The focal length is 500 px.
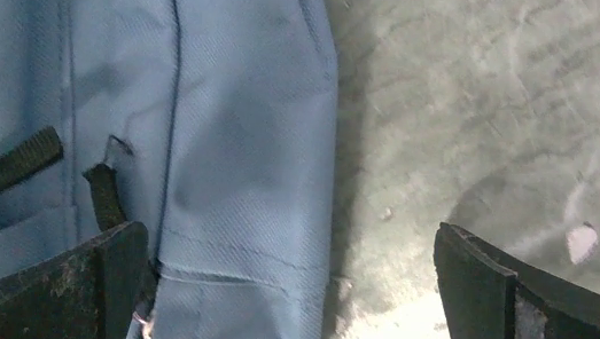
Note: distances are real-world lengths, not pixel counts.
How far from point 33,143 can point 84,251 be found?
0.044m

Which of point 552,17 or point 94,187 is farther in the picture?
point 94,187

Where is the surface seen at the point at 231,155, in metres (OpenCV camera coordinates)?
(-0.021, -0.004, 0.152)

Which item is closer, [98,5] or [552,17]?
[552,17]

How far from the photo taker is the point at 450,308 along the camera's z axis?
0.433 feet

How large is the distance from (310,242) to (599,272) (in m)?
0.081

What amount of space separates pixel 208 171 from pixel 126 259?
36 mm

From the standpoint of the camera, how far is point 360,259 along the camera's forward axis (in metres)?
0.170

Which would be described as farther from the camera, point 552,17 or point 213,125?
point 213,125

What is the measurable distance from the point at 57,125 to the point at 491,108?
0.127 meters

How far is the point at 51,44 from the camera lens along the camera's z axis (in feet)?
0.473

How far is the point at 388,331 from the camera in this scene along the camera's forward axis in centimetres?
17.2

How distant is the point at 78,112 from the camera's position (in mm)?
153

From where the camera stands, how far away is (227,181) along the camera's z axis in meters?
0.154

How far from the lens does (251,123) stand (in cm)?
14.9

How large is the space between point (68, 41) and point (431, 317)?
141 millimetres

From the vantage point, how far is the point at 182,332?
0.161m

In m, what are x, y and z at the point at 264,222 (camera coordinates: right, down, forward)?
(-0.011, 0.017, 0.156)

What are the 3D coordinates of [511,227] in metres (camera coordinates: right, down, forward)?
(0.061, 0.017, 0.142)

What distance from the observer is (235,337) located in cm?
16.4

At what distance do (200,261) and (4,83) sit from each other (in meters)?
0.076
